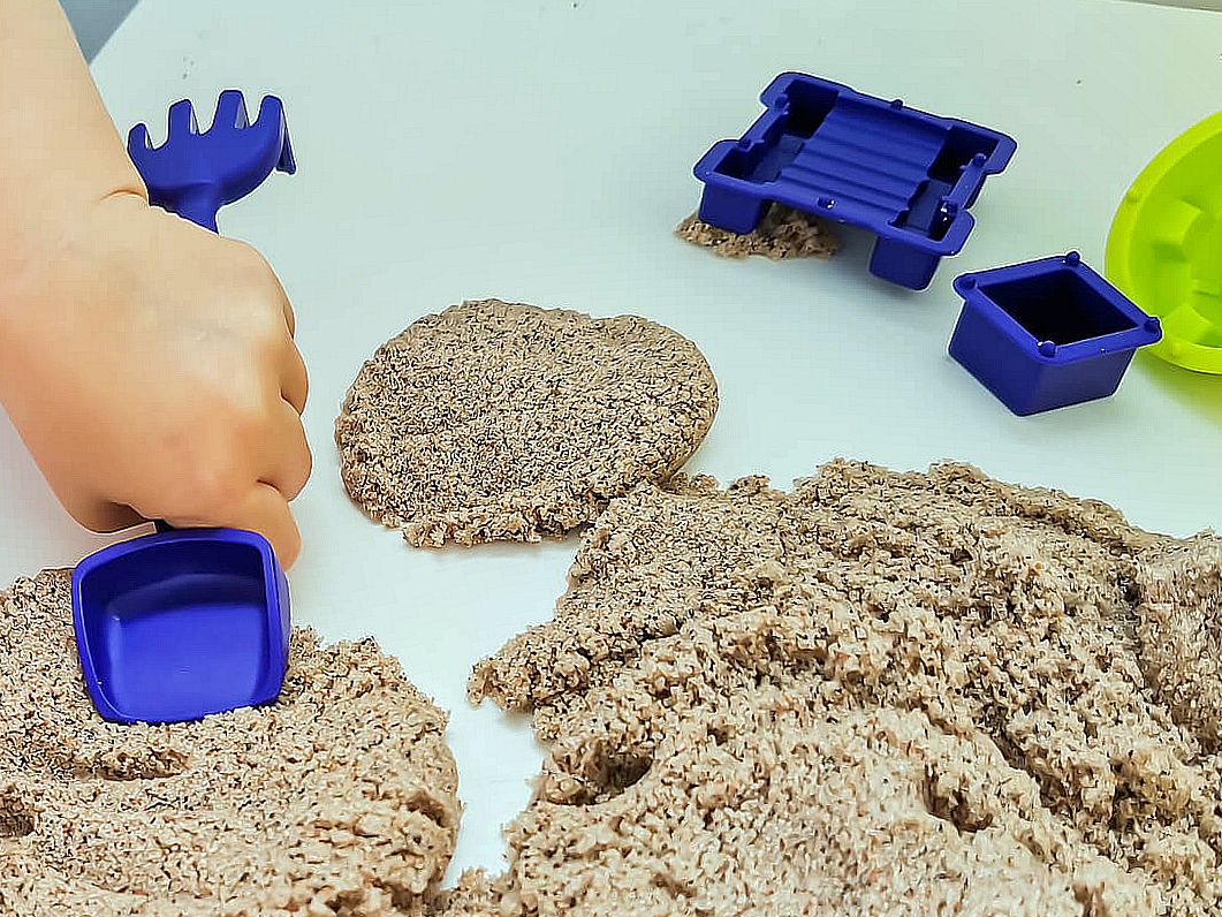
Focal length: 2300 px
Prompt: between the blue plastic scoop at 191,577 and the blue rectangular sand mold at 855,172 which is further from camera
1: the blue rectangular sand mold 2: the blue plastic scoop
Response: 1: the blue rectangular sand mold

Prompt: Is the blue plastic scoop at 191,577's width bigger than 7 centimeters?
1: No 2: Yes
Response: 1: No

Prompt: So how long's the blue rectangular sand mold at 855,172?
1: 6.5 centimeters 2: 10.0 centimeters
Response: 1: 6.5 centimeters

